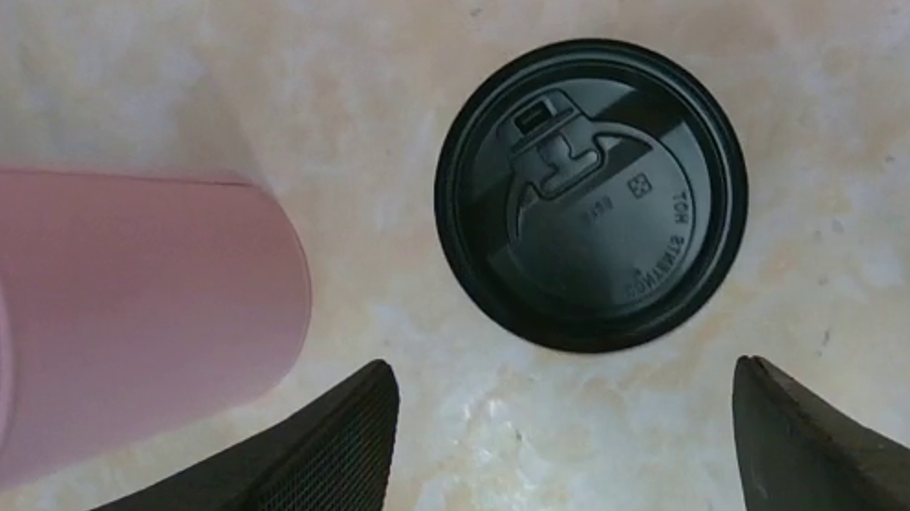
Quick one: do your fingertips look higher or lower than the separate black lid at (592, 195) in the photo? The fingertips are lower in the photo.
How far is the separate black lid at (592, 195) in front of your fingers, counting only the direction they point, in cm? 9.6 cm from the fingertips.
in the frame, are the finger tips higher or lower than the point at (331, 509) The finger tips are higher in the frame.
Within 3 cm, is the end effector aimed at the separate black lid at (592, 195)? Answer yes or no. No.
